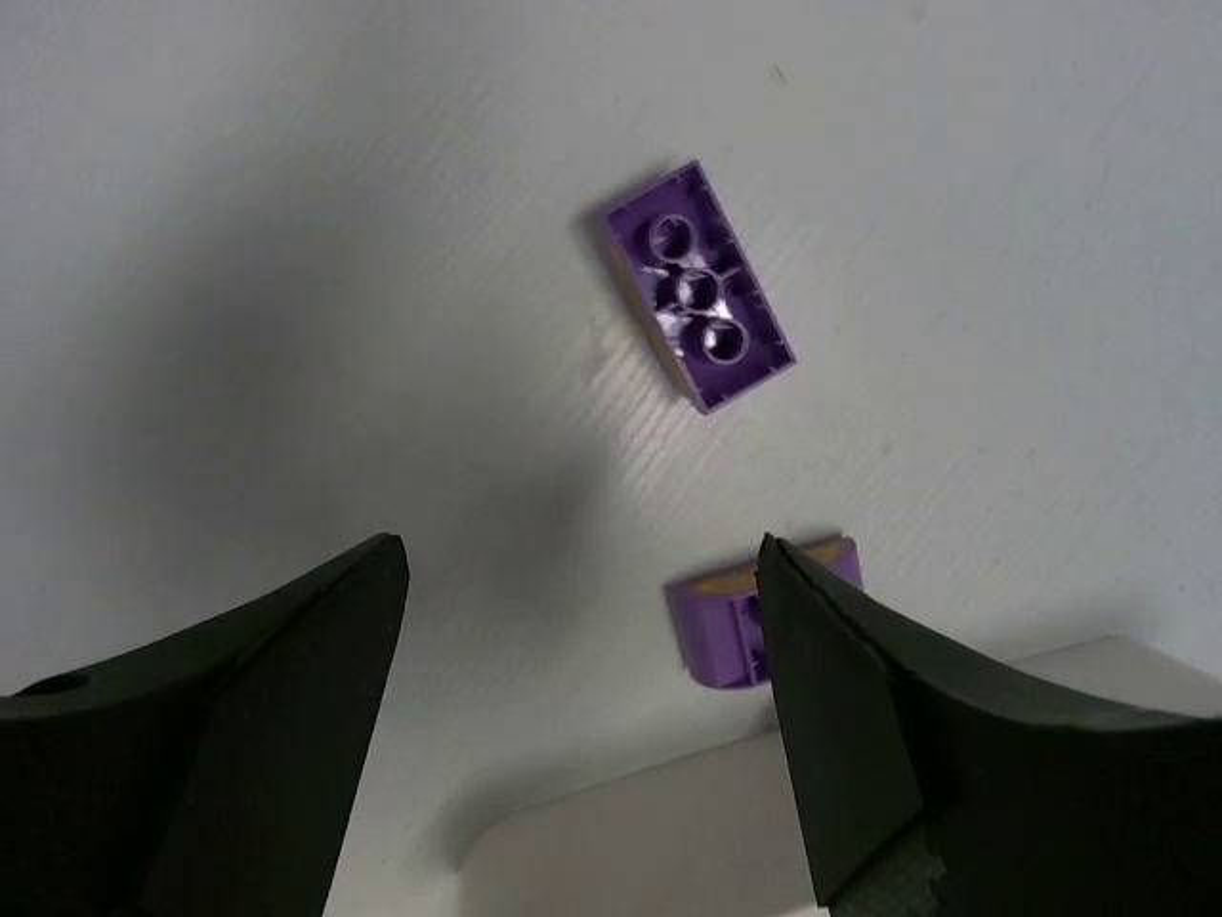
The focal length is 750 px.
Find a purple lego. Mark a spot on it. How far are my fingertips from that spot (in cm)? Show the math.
Where the fingertips would meet: at (579, 553), depth ≈ 14.9 cm
Purple lego: at (711, 323), depth ≈ 21.1 cm
Ahead = object depth - fingertip depth = 21.1 - 14.9 = 6.2 cm
Right of the fingertips ≈ 3.4 cm
Down from the fingertips ≈ -5.8 cm
Distance = √(ahead² + right² + down²) = √(6.2² + 3.4² + (-5.8)²) = 9.1 cm
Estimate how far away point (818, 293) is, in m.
0.236
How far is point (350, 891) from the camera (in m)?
0.246
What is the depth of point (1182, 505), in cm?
27.1
